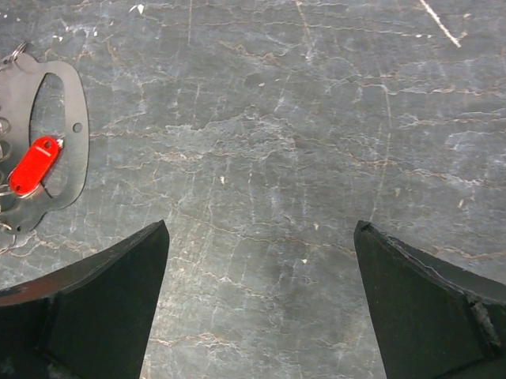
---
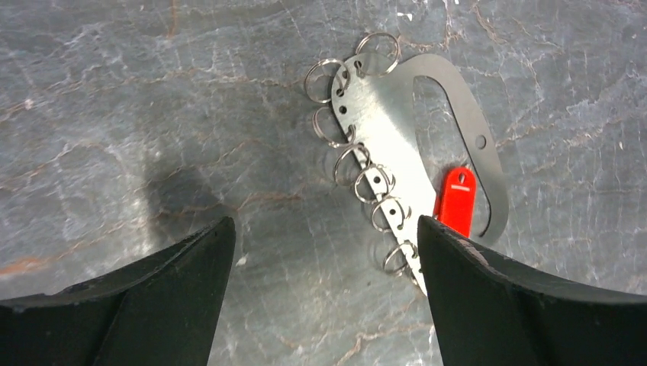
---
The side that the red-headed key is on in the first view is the left.
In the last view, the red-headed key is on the right.
